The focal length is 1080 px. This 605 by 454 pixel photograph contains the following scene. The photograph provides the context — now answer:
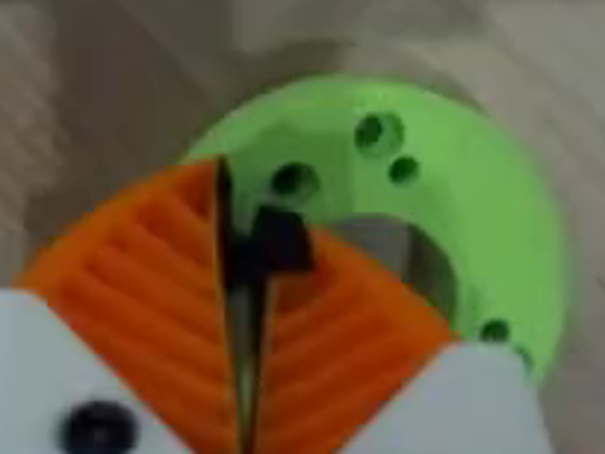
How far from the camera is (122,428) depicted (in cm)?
14.2

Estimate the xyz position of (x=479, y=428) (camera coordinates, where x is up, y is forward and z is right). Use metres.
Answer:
(-0.027, 0.151, 0.024)

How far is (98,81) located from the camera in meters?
0.212

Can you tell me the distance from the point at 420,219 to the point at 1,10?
0.295 ft

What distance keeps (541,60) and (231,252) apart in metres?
0.088

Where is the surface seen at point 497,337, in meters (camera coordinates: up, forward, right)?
(-0.020, 0.206, 0.036)

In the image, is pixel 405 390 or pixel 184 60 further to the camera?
pixel 184 60

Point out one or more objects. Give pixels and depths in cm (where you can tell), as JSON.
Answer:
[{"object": "small dark screw", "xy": [272, 249], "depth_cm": 18.0}, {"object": "bright green ring disc", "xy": [435, 207]}]

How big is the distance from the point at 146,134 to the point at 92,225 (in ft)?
0.155

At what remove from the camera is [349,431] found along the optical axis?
15.2 centimetres

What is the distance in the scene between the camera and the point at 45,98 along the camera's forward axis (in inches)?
8.30

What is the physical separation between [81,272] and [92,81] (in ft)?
0.193

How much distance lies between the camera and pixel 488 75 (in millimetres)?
229

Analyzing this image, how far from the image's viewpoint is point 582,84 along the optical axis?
0.767 feet

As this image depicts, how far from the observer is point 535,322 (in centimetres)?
20.6

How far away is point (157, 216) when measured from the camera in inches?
6.97

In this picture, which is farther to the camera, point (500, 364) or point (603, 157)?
point (603, 157)
